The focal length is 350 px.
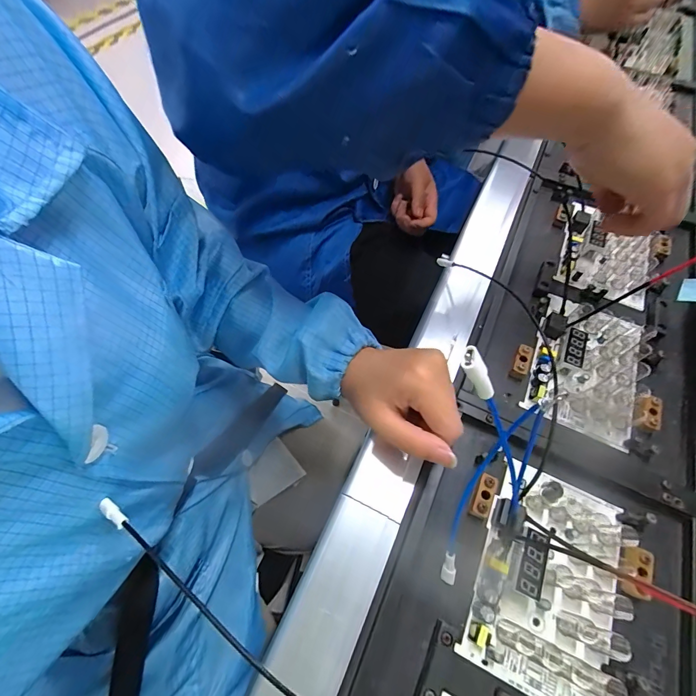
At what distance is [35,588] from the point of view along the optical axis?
0.181 meters

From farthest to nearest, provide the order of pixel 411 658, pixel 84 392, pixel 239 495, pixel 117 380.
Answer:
pixel 239 495 > pixel 411 658 > pixel 117 380 > pixel 84 392

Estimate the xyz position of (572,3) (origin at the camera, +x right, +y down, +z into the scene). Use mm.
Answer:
(356, -547, 561)

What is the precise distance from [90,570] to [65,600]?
16 millimetres

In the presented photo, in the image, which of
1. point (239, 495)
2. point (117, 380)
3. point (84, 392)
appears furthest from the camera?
point (239, 495)

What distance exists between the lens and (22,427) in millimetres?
157

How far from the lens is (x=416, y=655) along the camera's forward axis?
221 millimetres

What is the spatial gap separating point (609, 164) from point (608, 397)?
0.625 feet

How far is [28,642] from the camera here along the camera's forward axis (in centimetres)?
18.5

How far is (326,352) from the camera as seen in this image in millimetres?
284

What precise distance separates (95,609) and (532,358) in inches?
14.75

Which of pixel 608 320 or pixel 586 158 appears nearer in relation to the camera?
pixel 586 158

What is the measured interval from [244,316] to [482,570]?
10.76 inches

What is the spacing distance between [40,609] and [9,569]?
0.032 meters

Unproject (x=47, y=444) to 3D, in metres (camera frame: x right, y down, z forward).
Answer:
(-0.141, 0.045, 0.166)

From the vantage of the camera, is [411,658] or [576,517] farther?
[576,517]

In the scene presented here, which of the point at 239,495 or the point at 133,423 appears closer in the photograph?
the point at 133,423

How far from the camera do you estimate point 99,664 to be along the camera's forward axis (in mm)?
309

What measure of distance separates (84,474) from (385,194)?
614 mm

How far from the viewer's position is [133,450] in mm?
218

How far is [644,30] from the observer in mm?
699

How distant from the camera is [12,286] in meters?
0.142

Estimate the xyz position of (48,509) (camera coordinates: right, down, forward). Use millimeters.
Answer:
(-154, 83, 182)
